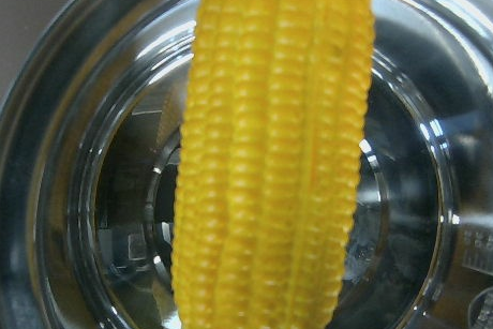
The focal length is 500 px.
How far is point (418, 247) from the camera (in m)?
0.265
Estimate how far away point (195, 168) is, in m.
0.137
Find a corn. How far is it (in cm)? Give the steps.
Location: (280, 79)
Endpoints: (177, 182), (355, 203)
Apparent span = √((355 − 177)² + (203 − 182)²) = 179 px
Actual span ≈ 5.0 cm
Distance from the camera = focal length × actual span ÷ apparent span = 500 × 5.0 ÷ 179 = 14.0 cm
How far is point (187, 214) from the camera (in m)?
0.139
